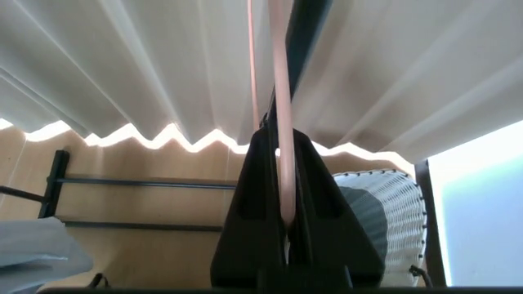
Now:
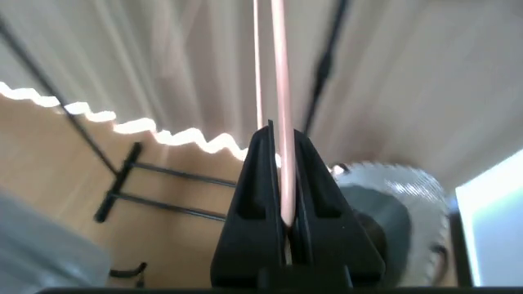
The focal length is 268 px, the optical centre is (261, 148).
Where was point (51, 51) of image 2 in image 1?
out of view
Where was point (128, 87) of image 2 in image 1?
[16, 96]
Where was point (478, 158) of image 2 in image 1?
[455, 130]
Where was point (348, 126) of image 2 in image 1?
[314, 107]
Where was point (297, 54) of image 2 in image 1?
[242, 41]
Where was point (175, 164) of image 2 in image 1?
[115, 170]
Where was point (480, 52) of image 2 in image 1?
[481, 24]
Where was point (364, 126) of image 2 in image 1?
[333, 106]
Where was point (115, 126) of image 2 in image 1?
[27, 134]
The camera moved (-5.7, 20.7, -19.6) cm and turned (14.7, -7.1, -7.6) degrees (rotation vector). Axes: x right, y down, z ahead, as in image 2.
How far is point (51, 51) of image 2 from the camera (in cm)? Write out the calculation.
In image 1: out of view, so can't triangulate
Depth by eye ≈ 91.0 cm
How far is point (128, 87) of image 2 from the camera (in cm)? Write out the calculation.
In image 1: (16, 96)
Lens distortion: too large to triangulate
Depth by eye ≈ 102.2 cm
